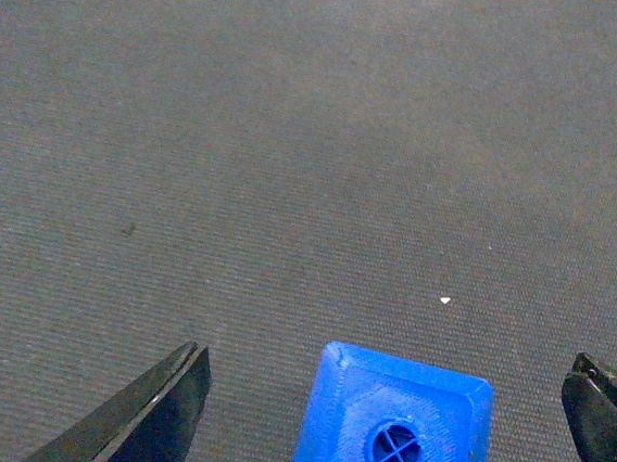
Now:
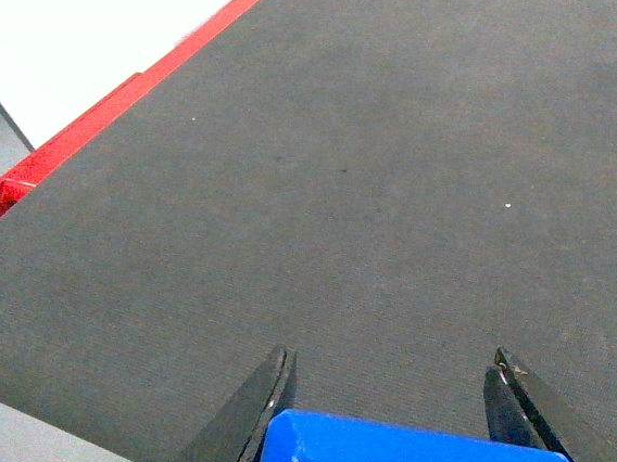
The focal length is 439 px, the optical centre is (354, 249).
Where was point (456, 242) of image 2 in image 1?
hidden
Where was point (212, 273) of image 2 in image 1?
out of view
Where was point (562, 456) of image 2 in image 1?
on the gripper
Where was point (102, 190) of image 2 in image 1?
out of view
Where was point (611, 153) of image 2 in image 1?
[615, 166]
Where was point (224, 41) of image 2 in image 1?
out of view
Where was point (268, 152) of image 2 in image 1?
out of view
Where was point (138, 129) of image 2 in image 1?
out of view
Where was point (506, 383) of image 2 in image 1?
on the gripper
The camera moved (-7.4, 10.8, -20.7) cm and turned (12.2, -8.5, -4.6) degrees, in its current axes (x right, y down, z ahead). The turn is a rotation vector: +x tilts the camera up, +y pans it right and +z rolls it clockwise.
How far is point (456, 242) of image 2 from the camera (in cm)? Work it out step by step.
Match in image 1: hidden, so can't triangulate
Estimated depth ≈ 35.0 cm
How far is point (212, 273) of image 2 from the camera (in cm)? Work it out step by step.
Match in image 1: out of view, so can't triangulate
Estimated depth ≈ 34.3 cm
